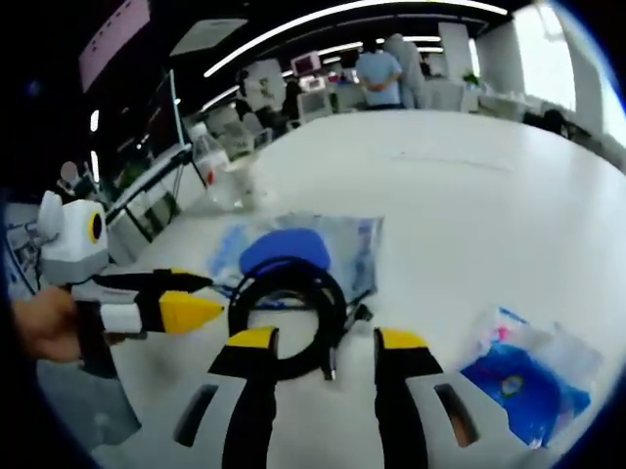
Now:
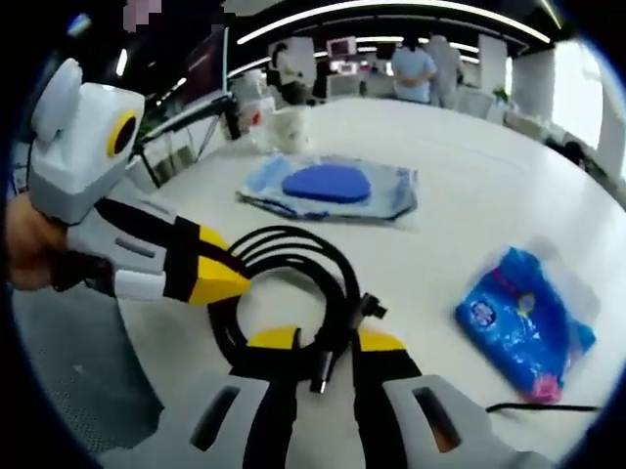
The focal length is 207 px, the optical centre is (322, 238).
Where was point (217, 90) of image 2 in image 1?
[175, 144]
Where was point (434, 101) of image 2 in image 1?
[406, 100]
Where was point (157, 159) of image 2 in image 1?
[142, 209]
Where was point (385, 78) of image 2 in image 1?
[354, 86]
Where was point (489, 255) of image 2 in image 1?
[473, 322]
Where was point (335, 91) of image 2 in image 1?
[306, 109]
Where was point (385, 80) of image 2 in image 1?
[354, 88]
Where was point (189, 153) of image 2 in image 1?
[172, 198]
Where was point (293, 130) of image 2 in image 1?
[248, 188]
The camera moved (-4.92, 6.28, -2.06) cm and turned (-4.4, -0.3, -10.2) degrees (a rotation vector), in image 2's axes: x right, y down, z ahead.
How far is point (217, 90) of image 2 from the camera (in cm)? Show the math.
In image 1: (175, 144)
Lens distortion: too large to triangulate
Estimated depth ≈ 42.2 cm
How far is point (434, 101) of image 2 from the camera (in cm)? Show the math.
In image 1: (406, 100)
Lens distortion: too large to triangulate
Estimated depth ≈ 176.6 cm
